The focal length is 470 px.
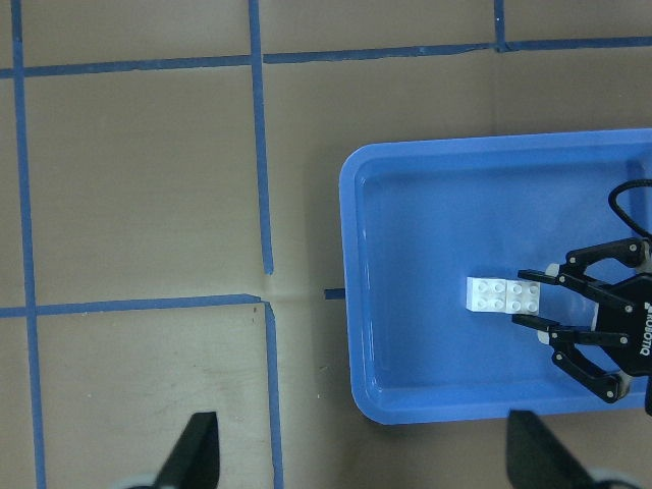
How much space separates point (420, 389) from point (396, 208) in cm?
18.4

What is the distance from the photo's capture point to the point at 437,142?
0.444 meters

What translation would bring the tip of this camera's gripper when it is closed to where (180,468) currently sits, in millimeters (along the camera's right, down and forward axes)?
(-48, -5, -48)

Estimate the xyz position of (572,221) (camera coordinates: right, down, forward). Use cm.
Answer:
(24.4, -2.2, 47.5)

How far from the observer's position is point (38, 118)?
0.475 meters

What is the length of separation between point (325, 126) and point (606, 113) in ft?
0.936

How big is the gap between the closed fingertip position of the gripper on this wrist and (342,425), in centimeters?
34.1

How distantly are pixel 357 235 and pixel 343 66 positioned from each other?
17.4cm

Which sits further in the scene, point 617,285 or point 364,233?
point 364,233

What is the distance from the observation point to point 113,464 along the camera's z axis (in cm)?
47.7

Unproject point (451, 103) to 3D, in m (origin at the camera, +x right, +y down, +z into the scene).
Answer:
(0.123, -0.142, 0.476)

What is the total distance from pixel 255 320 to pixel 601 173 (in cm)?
38.0

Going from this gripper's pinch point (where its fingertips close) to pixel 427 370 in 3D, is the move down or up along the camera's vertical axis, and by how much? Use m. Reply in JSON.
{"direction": "down", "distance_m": 0.069}

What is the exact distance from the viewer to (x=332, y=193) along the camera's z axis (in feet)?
1.563

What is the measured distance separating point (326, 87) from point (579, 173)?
0.884 ft

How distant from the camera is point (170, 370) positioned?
0.477m

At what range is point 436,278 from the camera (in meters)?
0.476

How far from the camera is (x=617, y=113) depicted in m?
0.476

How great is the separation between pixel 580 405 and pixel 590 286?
13.7cm

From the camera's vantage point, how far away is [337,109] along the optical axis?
476 millimetres

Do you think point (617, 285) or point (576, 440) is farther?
point (576, 440)

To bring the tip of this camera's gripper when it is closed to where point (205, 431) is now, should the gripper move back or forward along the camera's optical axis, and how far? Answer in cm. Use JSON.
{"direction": "back", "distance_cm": 3.0}

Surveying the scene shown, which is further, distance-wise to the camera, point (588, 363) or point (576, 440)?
point (576, 440)

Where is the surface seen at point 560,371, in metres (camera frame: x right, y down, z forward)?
(0.233, 0.129, 0.476)

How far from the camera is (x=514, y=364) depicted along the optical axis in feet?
1.563
